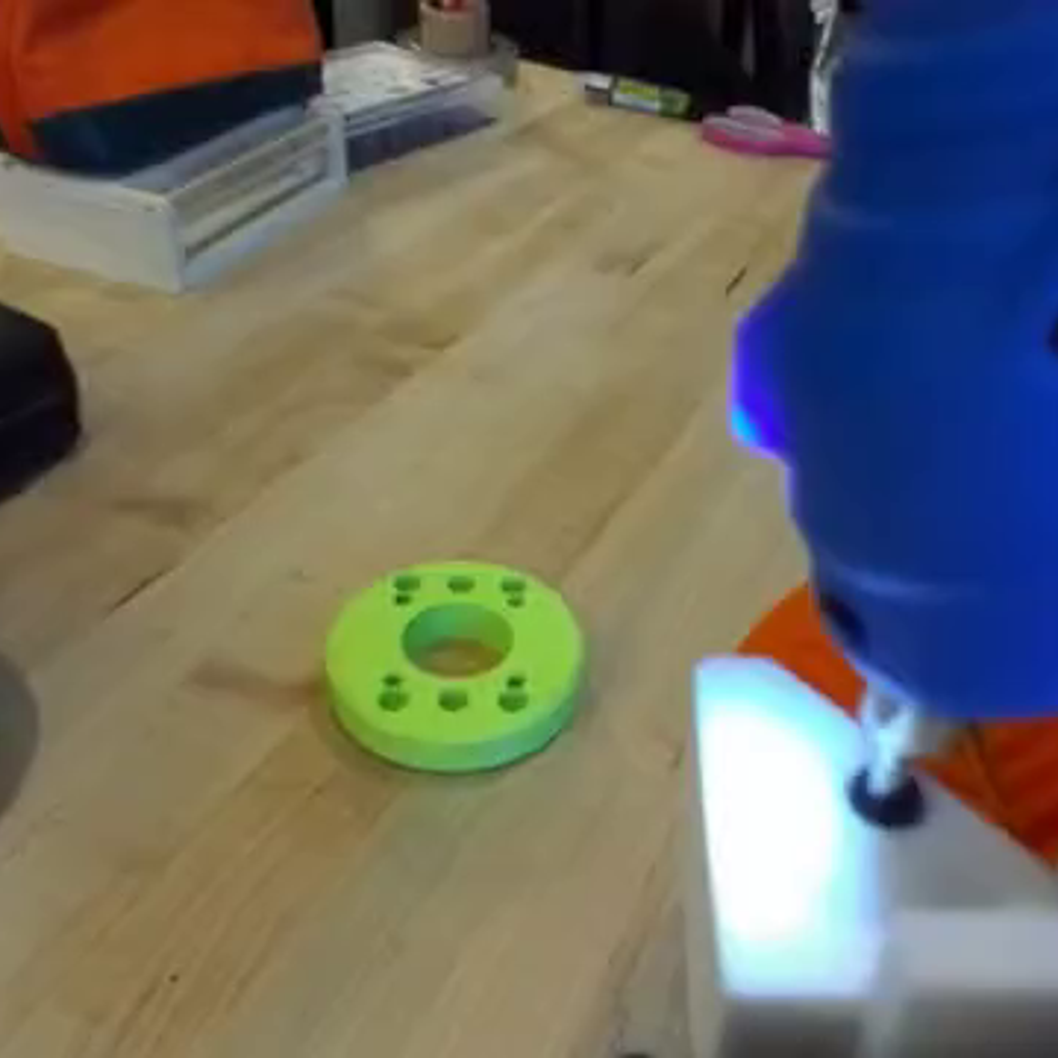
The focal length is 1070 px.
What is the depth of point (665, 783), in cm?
35.7
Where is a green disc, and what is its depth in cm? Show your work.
Pixel: (456, 642)
Endpoints: (327, 667), (580, 667)
Size in the image = 580 - 327 = 253 px
Real size ≈ 8.4 cm
Distance = focal length · real size / size in the image = 1070 · 8.4 / 253 = 35.5 cm
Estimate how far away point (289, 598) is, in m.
0.405
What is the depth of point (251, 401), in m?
0.509
